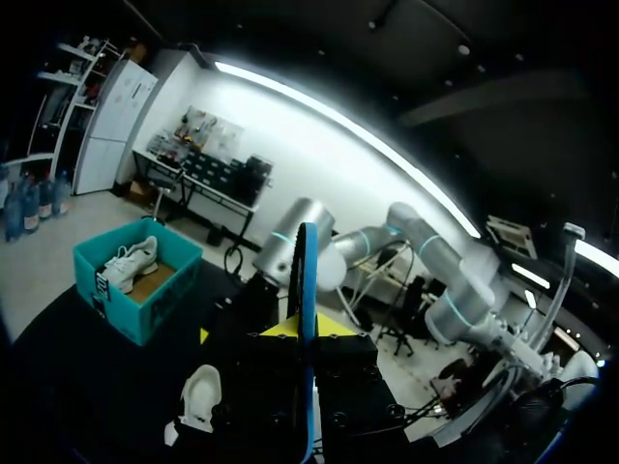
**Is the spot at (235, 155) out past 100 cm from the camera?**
Yes

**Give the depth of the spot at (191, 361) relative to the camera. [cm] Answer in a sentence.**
In camera coordinates, the spot at (191, 361) has a depth of 40 cm.

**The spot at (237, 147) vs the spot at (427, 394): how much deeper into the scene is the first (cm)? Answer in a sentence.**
Behind the spot at (427, 394), at a greater camera distance, sits the spot at (237, 147), by 110 cm.

